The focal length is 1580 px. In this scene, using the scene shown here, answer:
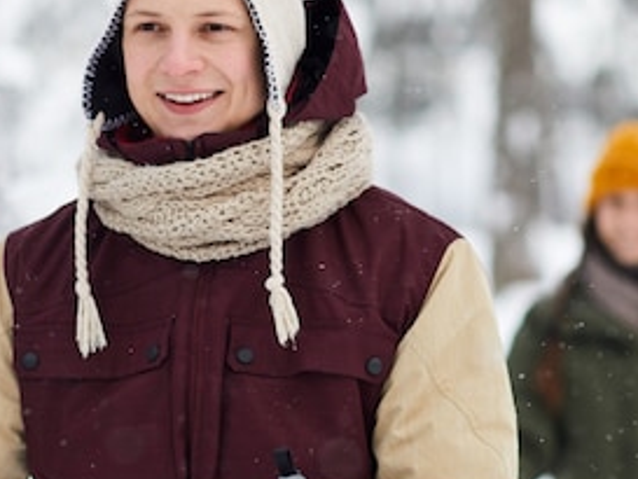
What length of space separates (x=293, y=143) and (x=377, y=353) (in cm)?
33

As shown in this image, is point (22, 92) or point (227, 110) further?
point (22, 92)

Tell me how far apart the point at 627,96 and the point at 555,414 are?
1260 centimetres

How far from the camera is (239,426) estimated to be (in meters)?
2.13

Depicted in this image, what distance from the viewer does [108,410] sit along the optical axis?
2.18 meters

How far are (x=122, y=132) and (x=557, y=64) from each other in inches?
534

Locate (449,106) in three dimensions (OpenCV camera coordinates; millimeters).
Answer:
(1671, -1701, 20117)

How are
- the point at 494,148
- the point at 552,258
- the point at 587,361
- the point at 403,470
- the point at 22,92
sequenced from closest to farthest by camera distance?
the point at 403,470 < the point at 587,361 < the point at 22,92 < the point at 494,148 < the point at 552,258

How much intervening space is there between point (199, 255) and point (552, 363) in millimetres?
2442

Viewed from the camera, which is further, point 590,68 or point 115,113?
point 590,68

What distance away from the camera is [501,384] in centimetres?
219

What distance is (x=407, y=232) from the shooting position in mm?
2254

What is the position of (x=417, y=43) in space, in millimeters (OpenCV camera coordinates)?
(1185, -2371, 19011)

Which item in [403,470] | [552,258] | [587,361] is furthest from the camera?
[552,258]

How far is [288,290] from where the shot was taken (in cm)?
219

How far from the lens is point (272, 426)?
2123 millimetres

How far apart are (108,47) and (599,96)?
51.8 feet

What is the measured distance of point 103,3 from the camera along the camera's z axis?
5843 mm

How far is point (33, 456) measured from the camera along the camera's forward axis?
7.43 feet

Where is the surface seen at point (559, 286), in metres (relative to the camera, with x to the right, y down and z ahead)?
(0.70, 0.14, 4.62)

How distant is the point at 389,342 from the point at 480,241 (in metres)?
18.7

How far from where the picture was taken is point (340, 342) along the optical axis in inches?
84.4

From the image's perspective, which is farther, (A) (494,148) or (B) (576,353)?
(A) (494,148)
